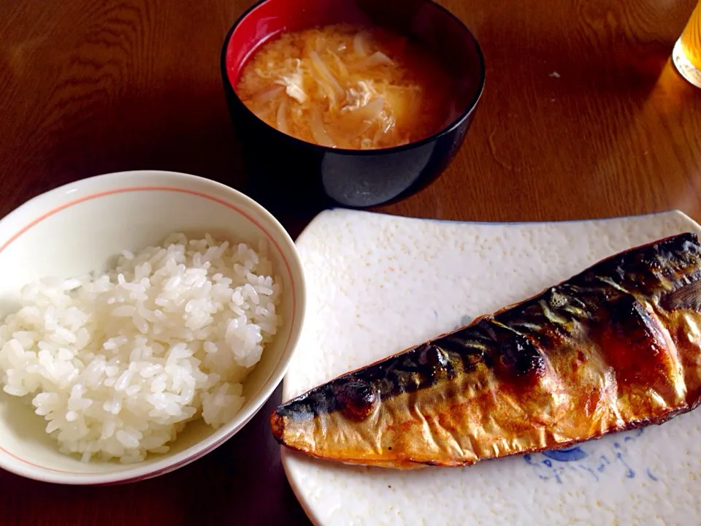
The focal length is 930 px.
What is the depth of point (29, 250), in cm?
34.5
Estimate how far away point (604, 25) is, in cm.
51.8
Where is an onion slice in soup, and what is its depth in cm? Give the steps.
Location: (326, 75)
Edges: (309, 51), (342, 98)
Apparent size = √((342 − 309)² + (98 − 51)²) = 57 px
True size ≈ 2.5 cm
Depth = focal length × true size ÷ apparent size = 930 × 2.5 ÷ 57 = 40.8 cm
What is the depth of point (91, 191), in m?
0.351
